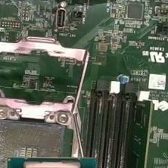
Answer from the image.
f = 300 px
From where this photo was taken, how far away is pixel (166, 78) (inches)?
9.8 inches

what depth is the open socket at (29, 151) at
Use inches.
9.0 inches

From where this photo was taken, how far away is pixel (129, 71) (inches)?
9.6 inches

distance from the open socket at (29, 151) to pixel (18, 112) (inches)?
1.3 inches

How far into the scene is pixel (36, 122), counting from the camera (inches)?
8.9 inches

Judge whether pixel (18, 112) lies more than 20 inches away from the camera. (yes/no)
No

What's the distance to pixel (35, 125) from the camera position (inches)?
8.9 inches

